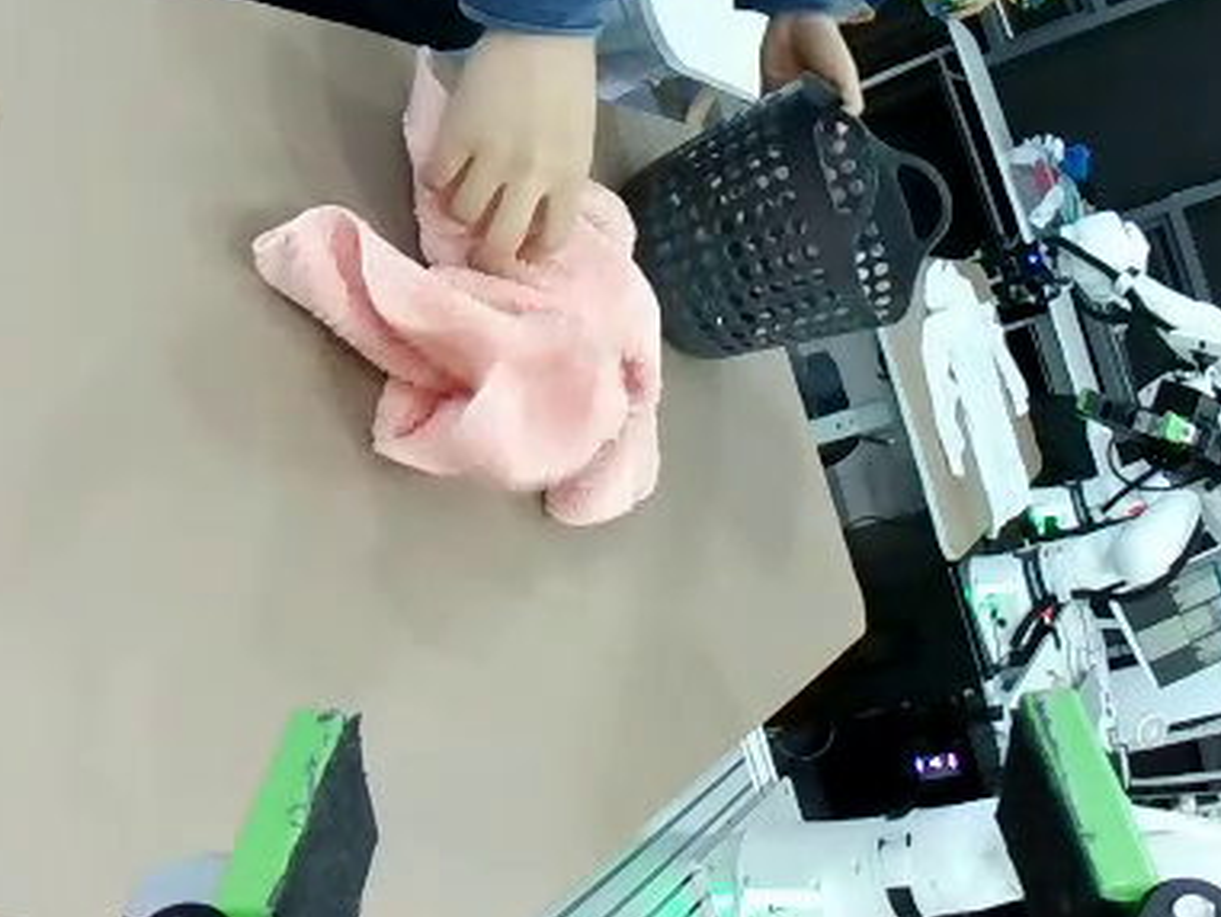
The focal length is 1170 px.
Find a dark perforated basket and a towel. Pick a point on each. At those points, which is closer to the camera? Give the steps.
Dark perforated basket: pixel (777, 226), depth ≈ 93.8 cm
Towel: pixel (520, 386), depth ≈ 71.7 cm
Comparison: 71.7 < 93.8
Answer: towel
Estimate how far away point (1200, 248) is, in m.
4.107
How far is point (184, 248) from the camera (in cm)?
57.2
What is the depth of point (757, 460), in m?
1.151
